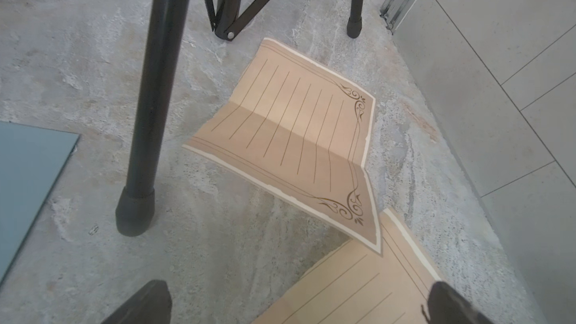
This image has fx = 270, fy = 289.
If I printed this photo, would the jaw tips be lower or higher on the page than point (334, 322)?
The jaw tips are higher in the photo.

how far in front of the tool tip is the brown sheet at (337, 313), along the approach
That'd be 4.2 cm.

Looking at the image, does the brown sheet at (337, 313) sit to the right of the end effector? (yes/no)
yes

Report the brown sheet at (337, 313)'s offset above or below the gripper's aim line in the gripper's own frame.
Nudge it 7.6 cm down.

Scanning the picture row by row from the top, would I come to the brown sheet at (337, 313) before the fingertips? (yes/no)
No.

